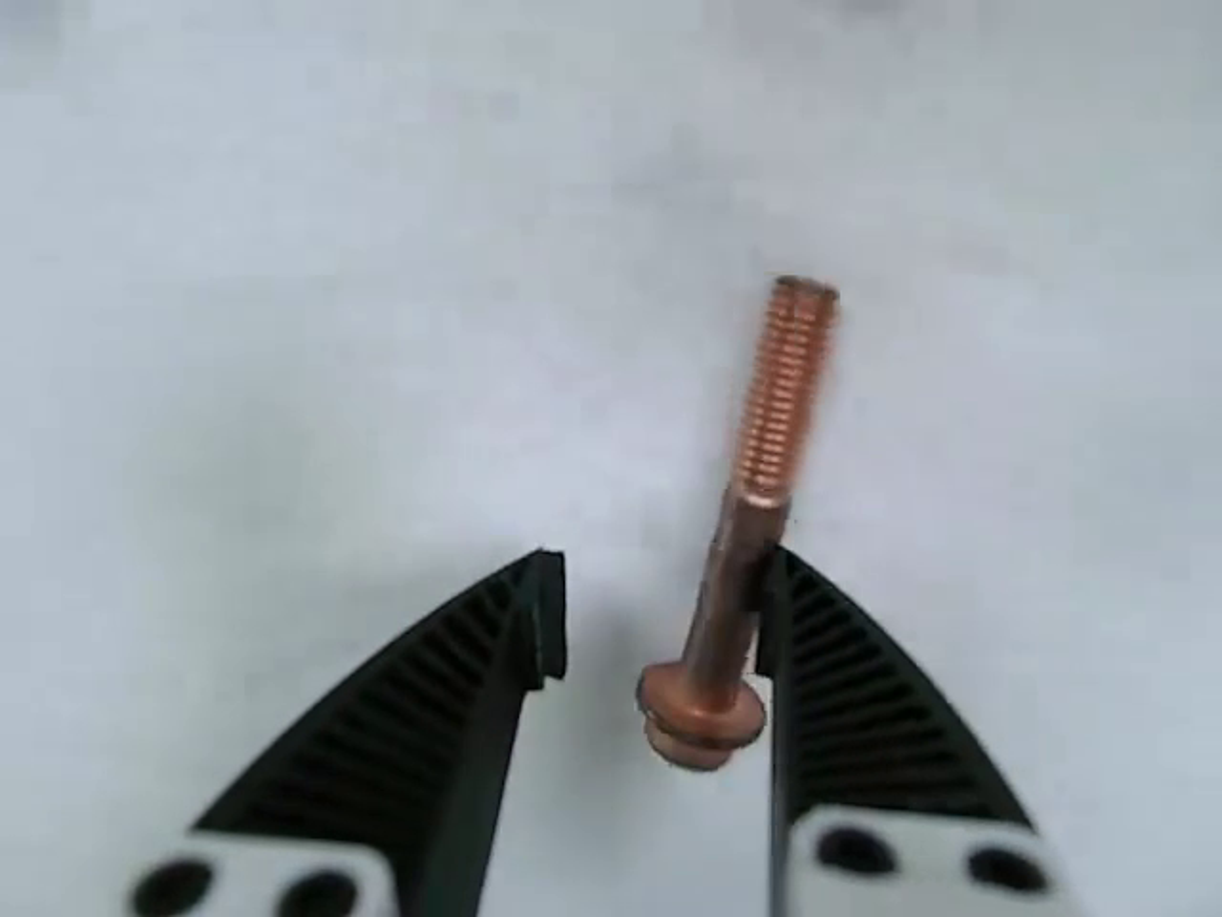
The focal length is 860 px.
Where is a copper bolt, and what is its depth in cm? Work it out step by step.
Position in the image: (701, 711)
Edge pixels: (690, 766), (774, 286)
Size in pixels = √((774 - 690)² + (766 - 286)²) = 487 px
Actual size ≈ 7.4 cm
Distance = focal length × actual size / size in pixels = 860 × 7.4 / 487 = 13.1 cm
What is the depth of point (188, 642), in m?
0.163
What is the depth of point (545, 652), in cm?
12.5
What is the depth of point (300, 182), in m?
0.126
